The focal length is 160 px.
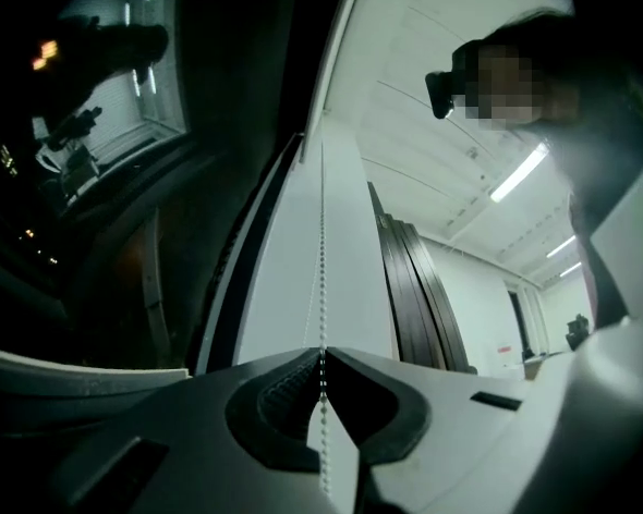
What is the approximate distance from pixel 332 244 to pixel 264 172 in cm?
21.4

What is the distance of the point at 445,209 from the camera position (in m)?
2.095

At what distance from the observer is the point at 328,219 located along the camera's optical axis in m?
0.387

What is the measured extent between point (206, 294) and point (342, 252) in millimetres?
259

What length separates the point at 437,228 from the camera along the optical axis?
7.930 feet

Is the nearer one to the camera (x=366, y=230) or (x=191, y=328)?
(x=191, y=328)

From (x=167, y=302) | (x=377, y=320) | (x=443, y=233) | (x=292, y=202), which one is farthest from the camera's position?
(x=443, y=233)

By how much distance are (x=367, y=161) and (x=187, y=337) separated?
2.071 metres

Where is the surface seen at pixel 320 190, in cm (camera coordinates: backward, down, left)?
(-44.5, -18.8, 0.1)

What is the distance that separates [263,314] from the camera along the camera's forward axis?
23.8 centimetres

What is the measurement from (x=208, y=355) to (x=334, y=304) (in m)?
0.203

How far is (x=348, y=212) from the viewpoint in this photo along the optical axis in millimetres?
421

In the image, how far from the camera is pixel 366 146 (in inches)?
61.56

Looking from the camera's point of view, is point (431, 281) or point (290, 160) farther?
point (431, 281)

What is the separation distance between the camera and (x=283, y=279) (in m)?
0.278

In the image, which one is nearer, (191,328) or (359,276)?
(191,328)

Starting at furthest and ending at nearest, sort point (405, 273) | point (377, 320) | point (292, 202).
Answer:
point (405, 273)
point (292, 202)
point (377, 320)

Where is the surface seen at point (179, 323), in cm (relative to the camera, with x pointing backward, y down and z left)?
(-12.5, 6.6, 14.2)

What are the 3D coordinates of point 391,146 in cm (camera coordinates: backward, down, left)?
(-152.4, -119.7, -75.4)

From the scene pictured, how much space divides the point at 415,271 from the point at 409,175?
5.605 feet

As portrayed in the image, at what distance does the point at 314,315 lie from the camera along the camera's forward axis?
25.8cm

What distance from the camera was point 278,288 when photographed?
0.268 meters

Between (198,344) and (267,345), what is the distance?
0.098 m
